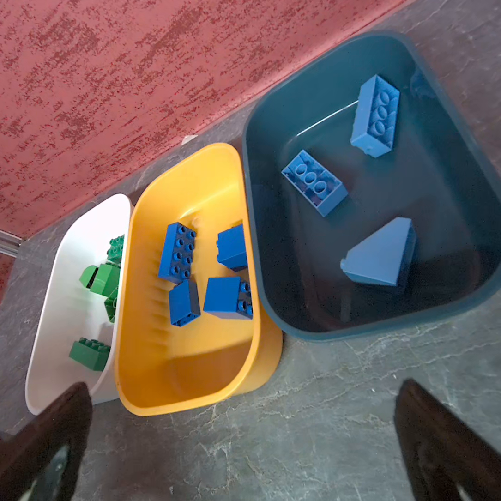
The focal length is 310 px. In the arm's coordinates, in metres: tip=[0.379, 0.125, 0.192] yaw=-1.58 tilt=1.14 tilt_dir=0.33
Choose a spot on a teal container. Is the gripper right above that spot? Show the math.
Teal container: pixel (436, 183)
Going straight down, the gripper lands at: (387, 419)
Offset right in the picture ~ 0.081 m
Offset up in the picture ~ 0.154 m
Picture right, in the arm's axes = (cos(yaw), sin(yaw)) = (cos(-1.58), sin(-1.58)) = (-0.009, -1.000)
Picture up, in the arm's axes = (-sin(yaw), cos(yaw)) = (1.000, -0.009)
Move = offset right * picture right + offset up * picture up = 0.081 * (-0.009, -1.000) + 0.154 * (1.000, -0.009) = (0.153, -0.082) m
New position = tip + move = (0.379, 0.125) + (0.153, -0.082) = (0.532, 0.043) m
Length of the move = sqrt(0.153**2 + (-0.082)**2) = 0.174 m
Lined up (within 0.02 m)? 0.174 >= 0.02, so no
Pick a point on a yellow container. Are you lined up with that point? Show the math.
Yellow container: pixel (196, 364)
Going straight down, the gripper lands at: (387, 419)
Offset right in the picture ~ -0.172 m
Offset up in the picture ~ 0.050 m
Picture right, in the arm's axes = (cos(yaw), sin(yaw)) = (cos(-1.58), sin(-1.58)) = (-0.009, -1.000)
Picture up, in the arm's axes = (-sin(yaw), cos(yaw)) = (1.000, -0.009)
Move = offset right * picture right + offset up * picture up = -0.172 * (-0.009, -1.000) + 0.050 * (1.000, -0.009) = (0.052, 0.172) m
New position = tip + move = (0.379, 0.125) + (0.052, 0.172) = (0.431, 0.297) m
Length of the move = sqrt(0.052**2 + 0.172**2) = 0.180 m
Lined up (within 0.02 m)? 0.180 >= 0.02, so no
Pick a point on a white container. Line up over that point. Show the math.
White container: pixel (73, 311)
Going straight down, the gripper lands at: (387, 419)
Offset right in the picture ~ -0.383 m
Offset up in the picture ~ 0.133 m
Picture right, in the arm's axes = (cos(yaw), sin(yaw)) = (cos(-1.58), sin(-1.58)) = (-0.009, -1.000)
Picture up, in the arm's axes = (-sin(yaw), cos(yaw)) = (1.000, -0.009)
Move = offset right * picture right + offset up * picture up = -0.383 * (-0.009, -1.000) + 0.133 * (1.000, -0.009) = (0.136, 0.382) m
New position = tip + move = (0.379, 0.125) + (0.136, 0.382) = (0.515, 0.507) m
Length of the move = sqrt(0.136**2 + 0.382**2) = 0.405 m
Lined up before moving (within 0.02 m)? 0.405 >= 0.02, so no
